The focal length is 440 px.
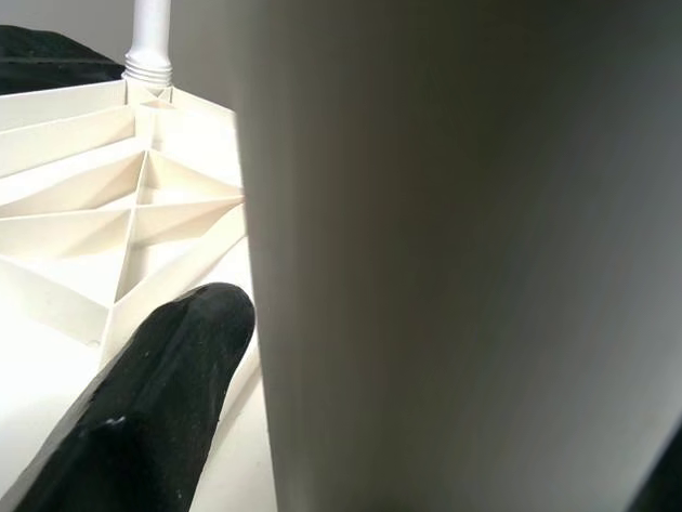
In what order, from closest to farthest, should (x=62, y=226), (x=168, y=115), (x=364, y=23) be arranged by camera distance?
(x=364, y=23)
(x=62, y=226)
(x=168, y=115)

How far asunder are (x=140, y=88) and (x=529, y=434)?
1.635 ft

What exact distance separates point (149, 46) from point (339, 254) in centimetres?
50.1

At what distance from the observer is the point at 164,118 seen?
431 mm

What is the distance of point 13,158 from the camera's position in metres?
0.289

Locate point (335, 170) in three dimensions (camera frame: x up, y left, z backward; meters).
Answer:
(0.008, 0.001, -0.041)

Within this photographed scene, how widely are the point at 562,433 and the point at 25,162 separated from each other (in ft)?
1.145

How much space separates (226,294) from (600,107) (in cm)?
6.9

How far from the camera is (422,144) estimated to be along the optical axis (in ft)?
0.131

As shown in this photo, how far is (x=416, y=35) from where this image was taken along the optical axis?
1.34 inches

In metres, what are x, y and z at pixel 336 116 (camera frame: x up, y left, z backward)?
(0.012, 0.000, -0.039)

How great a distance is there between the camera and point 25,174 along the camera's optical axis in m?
0.290

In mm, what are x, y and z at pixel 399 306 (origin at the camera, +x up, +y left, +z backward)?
(-6, -7, -50)

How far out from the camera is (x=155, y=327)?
7.6 centimetres

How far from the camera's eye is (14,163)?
28.8 centimetres

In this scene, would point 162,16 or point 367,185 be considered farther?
point 162,16

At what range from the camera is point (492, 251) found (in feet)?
0.151

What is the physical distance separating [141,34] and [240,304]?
0.469 metres

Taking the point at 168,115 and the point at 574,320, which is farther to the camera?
the point at 168,115

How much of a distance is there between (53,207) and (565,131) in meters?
0.291

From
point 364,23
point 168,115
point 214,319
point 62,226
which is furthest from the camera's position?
point 168,115

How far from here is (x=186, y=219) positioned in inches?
11.49

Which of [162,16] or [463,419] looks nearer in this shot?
[463,419]
